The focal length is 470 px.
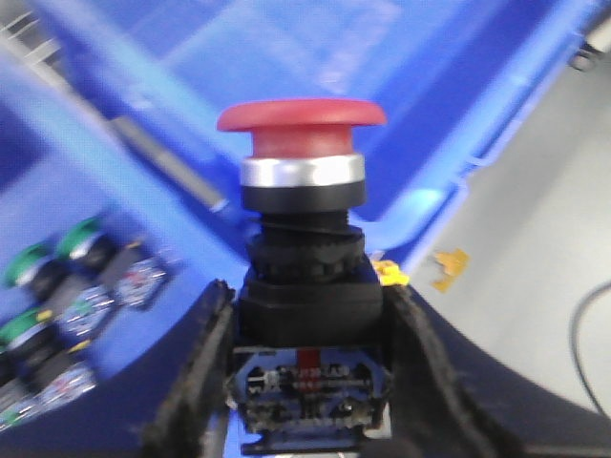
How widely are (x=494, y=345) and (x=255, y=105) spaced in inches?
48.69

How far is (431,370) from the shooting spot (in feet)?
0.264

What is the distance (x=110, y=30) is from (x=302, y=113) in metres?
0.209

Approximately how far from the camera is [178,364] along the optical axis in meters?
0.078

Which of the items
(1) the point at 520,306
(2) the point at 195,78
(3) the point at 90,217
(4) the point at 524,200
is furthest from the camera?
(4) the point at 524,200

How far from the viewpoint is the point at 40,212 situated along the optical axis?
378 millimetres

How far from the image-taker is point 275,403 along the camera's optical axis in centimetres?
10.5

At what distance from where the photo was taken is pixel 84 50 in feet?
0.888

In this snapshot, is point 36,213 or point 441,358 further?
point 36,213

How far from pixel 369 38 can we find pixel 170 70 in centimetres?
20.3

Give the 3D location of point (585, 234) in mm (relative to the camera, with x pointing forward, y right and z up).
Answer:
(1293, 765, -72)

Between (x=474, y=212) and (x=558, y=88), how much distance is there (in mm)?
523

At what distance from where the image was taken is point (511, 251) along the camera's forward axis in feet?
4.166

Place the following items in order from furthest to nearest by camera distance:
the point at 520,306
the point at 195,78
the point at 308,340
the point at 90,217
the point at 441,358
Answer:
the point at 520,306 > the point at 195,78 > the point at 90,217 > the point at 308,340 > the point at 441,358

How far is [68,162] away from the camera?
391 millimetres

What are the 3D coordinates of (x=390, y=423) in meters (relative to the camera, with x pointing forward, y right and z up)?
(0.108, 0.019, -0.049)

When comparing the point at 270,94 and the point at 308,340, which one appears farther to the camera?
the point at 270,94

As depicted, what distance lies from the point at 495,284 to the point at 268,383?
1.249 meters

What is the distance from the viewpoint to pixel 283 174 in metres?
0.101

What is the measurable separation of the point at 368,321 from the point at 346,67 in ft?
1.322

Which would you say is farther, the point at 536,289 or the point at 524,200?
the point at 524,200

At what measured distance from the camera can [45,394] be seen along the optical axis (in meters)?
0.315

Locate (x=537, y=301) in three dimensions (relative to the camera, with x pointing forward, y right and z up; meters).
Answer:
(1.223, 0.600, -0.244)
